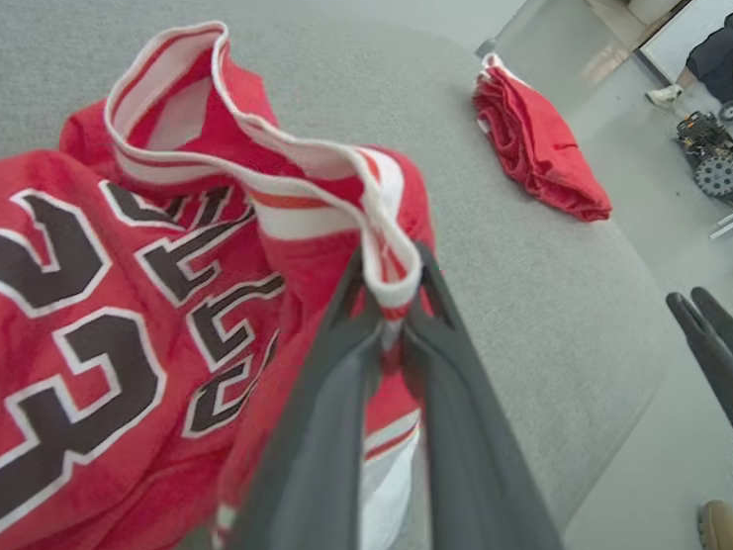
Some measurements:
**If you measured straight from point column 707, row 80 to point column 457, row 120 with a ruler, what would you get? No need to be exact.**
approx. 3.5 m

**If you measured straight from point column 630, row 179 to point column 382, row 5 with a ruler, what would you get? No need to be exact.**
approx. 1.7 m

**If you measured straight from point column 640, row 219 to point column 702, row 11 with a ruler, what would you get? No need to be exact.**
approx. 2.5 m

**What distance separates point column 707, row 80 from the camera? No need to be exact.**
approx. 3.0 m

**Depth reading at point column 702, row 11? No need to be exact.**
approx. 3.2 m

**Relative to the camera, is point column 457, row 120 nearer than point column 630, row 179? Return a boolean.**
true

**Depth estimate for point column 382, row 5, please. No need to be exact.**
approx. 0.9 m

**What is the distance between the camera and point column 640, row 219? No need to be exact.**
approx. 1.9 m

